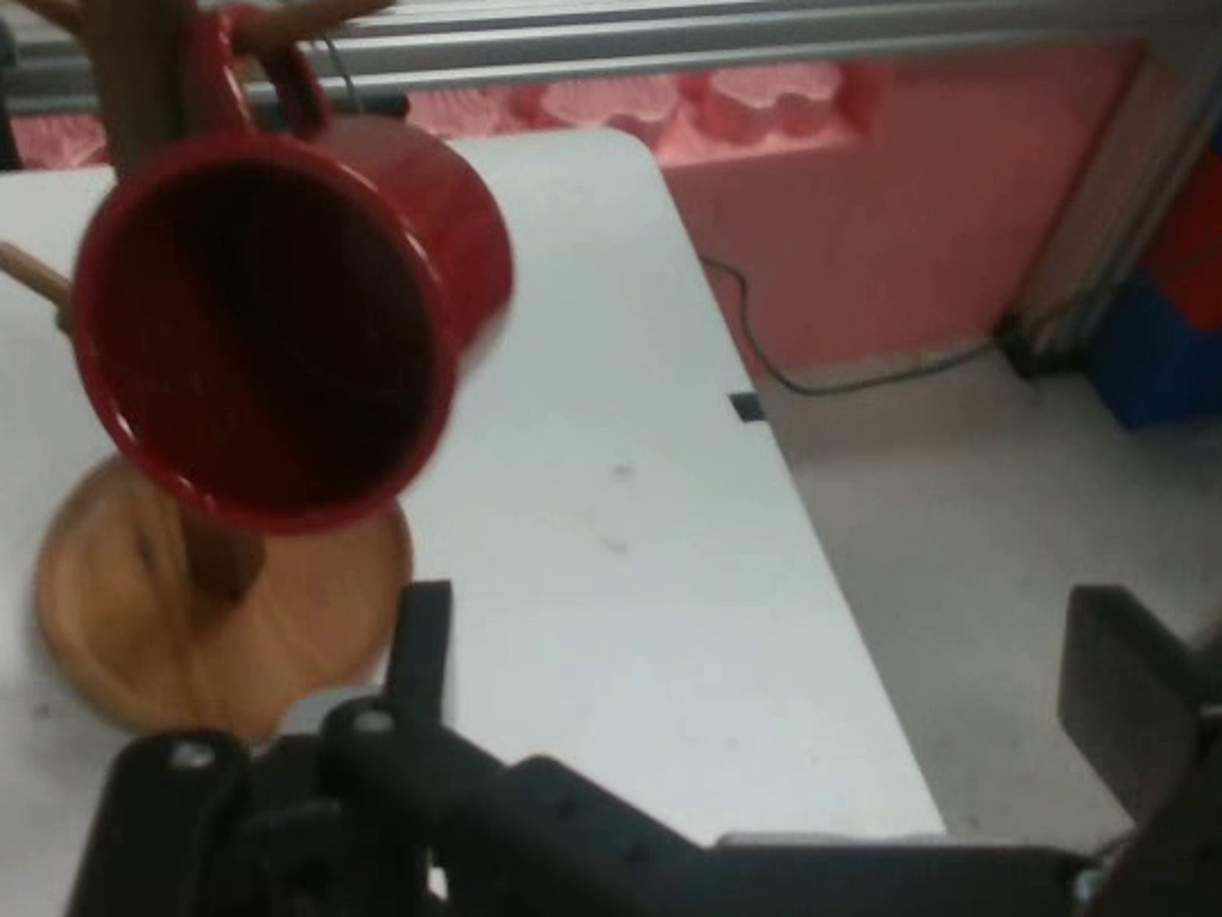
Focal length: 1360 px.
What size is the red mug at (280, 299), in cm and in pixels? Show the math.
Actual size ≈ 11.3 cm
Edge pixels: (178, 496), (375, 119)
Size in pixels = √((375 - 178)² + (496 - 119)²) = 425 px
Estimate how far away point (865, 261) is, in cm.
134.6
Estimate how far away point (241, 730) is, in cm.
52.0
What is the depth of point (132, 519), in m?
0.573
